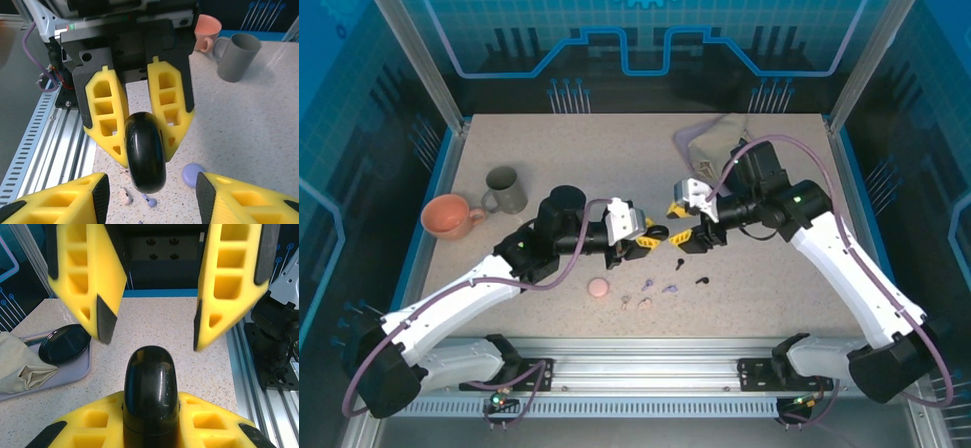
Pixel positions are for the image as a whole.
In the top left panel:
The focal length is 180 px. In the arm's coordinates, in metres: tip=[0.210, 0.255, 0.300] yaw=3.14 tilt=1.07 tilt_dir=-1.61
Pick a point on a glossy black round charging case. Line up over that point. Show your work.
Glossy black round charging case: pixel (145, 158)
Spot straight below the gripper: (152, 181)
Gap right in the image ~ -0.004 m
Gap up in the image ~ 0.009 m
Image right, in the arm's axes = (cos(yaw), sin(yaw)) = (cos(3.14), sin(3.14)) = (-1.000, 0.002)
Image up, in the arm's axes = (-sin(yaw), cos(yaw)) = (-0.002, -1.000)
Move = gap right * image right + gap up * image up = -0.004 * (-1.000, 0.002) + 0.009 * (-0.002, -1.000) = (0.004, -0.009) m
Goal = tip + move = (0.210, 0.255) + (0.004, -0.009) = (0.214, 0.246) m
Length of the move = sqrt(0.004**2 + (-0.009)**2) = 0.010 m
Lined up to begin with (within 0.02 m)? 0.010 < 0.02, so yes
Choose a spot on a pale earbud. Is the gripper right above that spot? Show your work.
Pale earbud: pixel (125, 196)
Spot straight below the gripper: (152, 181)
Gap right in the image ~ -0.033 m
Gap up in the image ~ 0.046 m (measured parallel to the ground, though from here the point appears below the landing spot)
Image right, in the arm's axes = (cos(yaw), sin(yaw)) = (cos(3.14), sin(3.14)) = (-1.000, 0.002)
Image up, in the arm's axes = (-sin(yaw), cos(yaw)) = (-0.002, -1.000)
Move = gap right * image right + gap up * image up = -0.033 * (-1.000, 0.002) + 0.046 * (-0.002, -1.000) = (0.033, -0.046) m
Goal = tip + move = (0.210, 0.255) + (0.033, -0.046) = (0.243, 0.209) m
Length of the move = sqrt(0.033**2 + (-0.046)**2) = 0.057 m
Lined up (within 0.02 m)? 0.057 >= 0.02, so no
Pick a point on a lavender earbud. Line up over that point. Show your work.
Lavender earbud: pixel (150, 201)
Spot straight below the gripper: (152, 181)
Gap right in the image ~ 0.015 m
Gap up in the image ~ 0.037 m (measured parallel to the ground, though from here the point appears below the landing spot)
Image right, in the arm's axes = (cos(yaw), sin(yaw)) = (cos(3.14), sin(3.14)) = (-1.000, 0.002)
Image up, in the arm's axes = (-sin(yaw), cos(yaw)) = (-0.002, -1.000)
Move = gap right * image right + gap up * image up = 0.015 * (-1.000, 0.002) + 0.037 * (-0.002, -1.000) = (-0.015, -0.037) m
Goal = tip + move = (0.210, 0.255) + (-0.015, -0.037) = (0.195, 0.218) m
Length of the move = sqrt((-0.015)**2 + (-0.037)**2) = 0.040 m
Lined up to begin with (within 0.02 m)? 0.040 >= 0.02, so no
